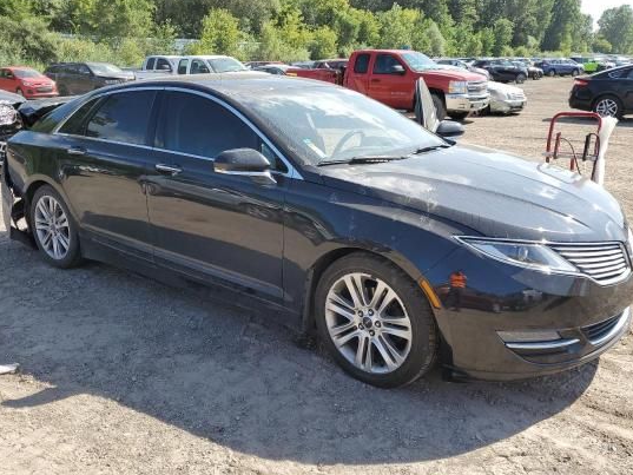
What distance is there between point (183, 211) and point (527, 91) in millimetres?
33543

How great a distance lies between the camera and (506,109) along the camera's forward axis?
1804cm

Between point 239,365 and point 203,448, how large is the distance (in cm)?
78

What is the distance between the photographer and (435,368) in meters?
3.49

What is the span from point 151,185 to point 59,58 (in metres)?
35.0

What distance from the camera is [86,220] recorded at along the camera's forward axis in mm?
4841

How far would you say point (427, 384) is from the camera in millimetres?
3375

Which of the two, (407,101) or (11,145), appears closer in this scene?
(11,145)

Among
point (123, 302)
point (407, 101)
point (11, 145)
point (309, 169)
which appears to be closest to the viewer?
point (309, 169)

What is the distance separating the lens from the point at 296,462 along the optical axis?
276 centimetres

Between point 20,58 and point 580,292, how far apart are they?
3613 centimetres

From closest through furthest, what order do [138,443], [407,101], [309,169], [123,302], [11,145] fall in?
[138,443], [309,169], [123,302], [11,145], [407,101]

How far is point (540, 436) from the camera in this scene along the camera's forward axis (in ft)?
9.58

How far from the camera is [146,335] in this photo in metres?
4.00

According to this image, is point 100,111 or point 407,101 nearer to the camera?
point 100,111

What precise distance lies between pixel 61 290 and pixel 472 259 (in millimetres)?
3281

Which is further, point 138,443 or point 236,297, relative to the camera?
point 236,297

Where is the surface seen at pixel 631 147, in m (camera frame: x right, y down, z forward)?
(6.11, -1.74, 11.87)

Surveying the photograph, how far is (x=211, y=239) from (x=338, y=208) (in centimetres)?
102

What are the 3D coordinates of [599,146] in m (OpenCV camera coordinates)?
(2.74, -0.88, 5.92)

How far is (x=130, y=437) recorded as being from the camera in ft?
9.62

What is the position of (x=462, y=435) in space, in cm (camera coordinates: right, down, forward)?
(70, 95, 294)

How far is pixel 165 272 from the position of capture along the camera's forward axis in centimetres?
428
